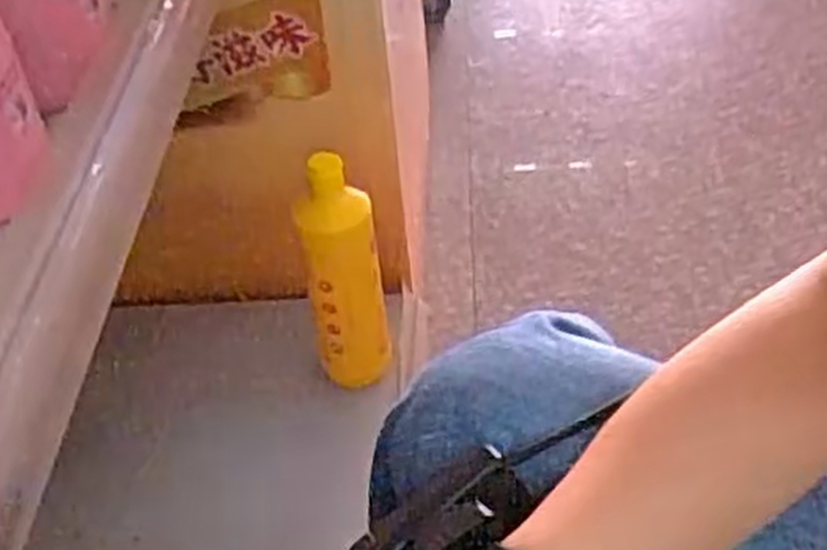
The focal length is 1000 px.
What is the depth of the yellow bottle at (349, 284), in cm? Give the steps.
Edge pixels: (324, 151), (359, 389)
Actual size ~ 20.0 cm
Size in the image = sqrt((359 - 324)**2 + (389 - 151)**2) = 241 px
Depth = focal length * actual size / size in the image = 1000 * 20.0 / 241 = 83.0 cm
